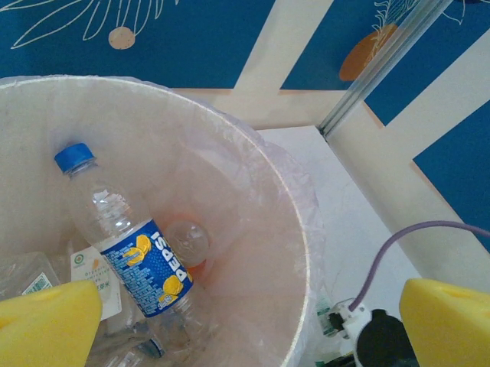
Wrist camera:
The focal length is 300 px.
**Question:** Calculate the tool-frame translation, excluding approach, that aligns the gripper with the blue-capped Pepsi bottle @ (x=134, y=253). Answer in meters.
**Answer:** Left by 0.103 m, then down by 0.102 m

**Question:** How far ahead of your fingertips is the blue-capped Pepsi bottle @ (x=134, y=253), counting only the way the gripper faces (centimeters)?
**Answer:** 14.6 cm

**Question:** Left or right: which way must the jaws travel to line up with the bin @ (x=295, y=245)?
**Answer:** Right

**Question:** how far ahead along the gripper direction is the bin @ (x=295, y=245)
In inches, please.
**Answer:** 4.8 in

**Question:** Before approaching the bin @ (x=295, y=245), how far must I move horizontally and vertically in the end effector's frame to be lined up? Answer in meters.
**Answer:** Right by 0.036 m, then down by 0.074 m

